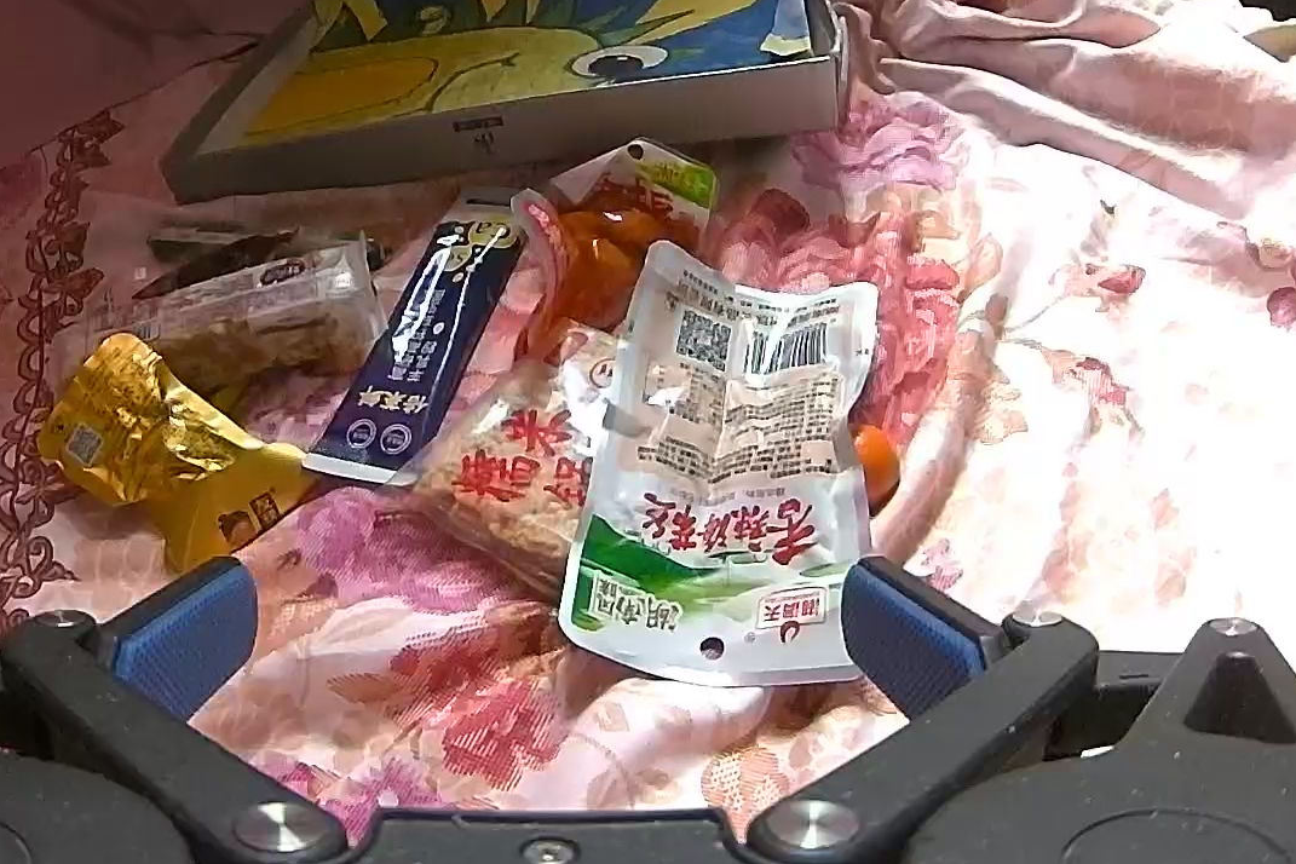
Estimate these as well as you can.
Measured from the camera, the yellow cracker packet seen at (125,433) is 32.2 centimetres away.
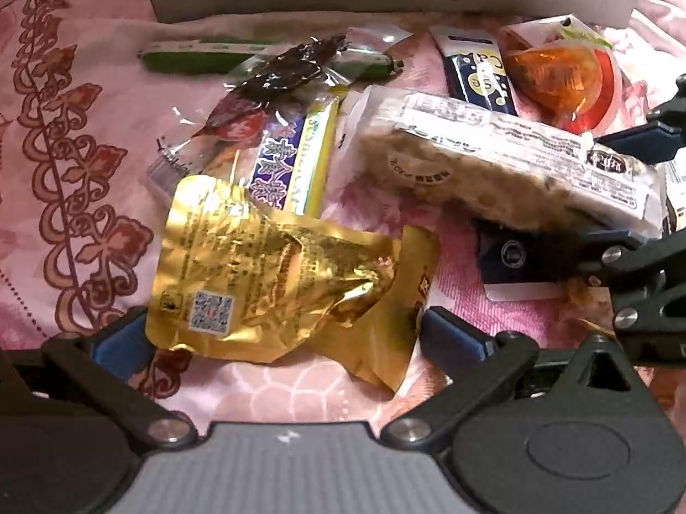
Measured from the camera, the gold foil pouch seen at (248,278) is 12.7 centimetres away.
